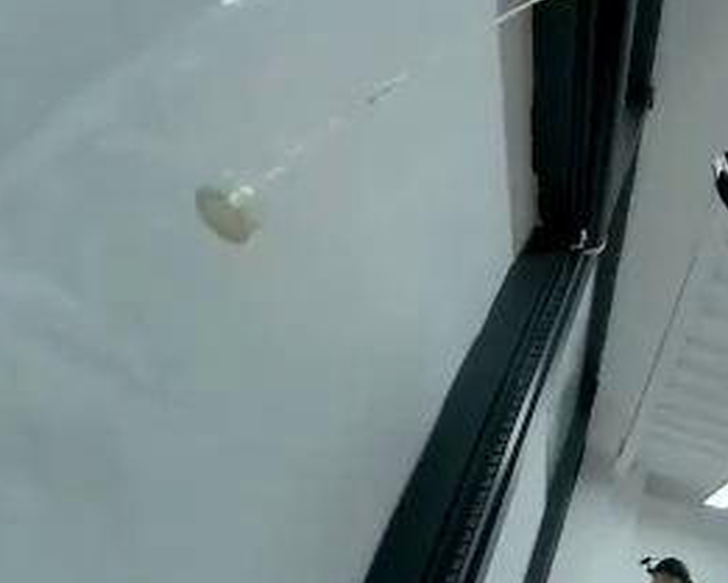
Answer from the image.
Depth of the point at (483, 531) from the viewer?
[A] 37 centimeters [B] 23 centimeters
A
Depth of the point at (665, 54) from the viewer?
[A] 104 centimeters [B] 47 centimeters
A
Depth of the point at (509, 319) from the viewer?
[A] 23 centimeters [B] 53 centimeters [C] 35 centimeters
B
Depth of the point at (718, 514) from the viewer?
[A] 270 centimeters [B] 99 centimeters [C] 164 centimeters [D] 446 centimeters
A
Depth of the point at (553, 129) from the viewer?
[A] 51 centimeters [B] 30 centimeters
A
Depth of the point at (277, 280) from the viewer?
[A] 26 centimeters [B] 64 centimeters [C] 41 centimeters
A
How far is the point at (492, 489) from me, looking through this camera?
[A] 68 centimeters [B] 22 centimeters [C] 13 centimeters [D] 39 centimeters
D
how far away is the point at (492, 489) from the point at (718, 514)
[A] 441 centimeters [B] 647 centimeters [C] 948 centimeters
A
